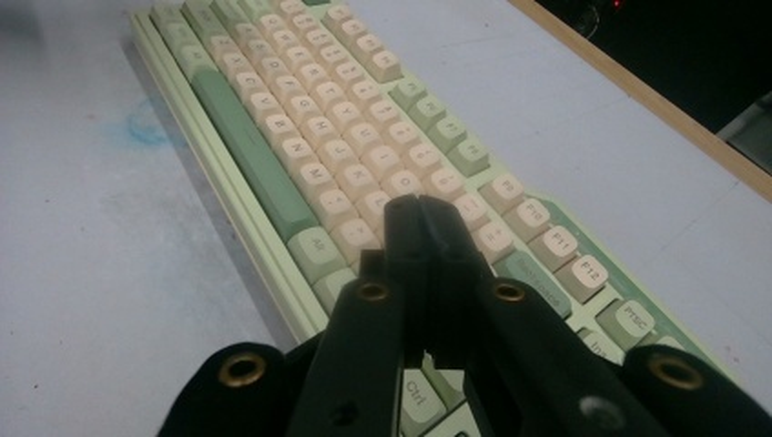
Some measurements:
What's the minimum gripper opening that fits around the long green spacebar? Close to 1.7 cm.
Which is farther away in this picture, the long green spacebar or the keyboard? The keyboard, it's more distant.
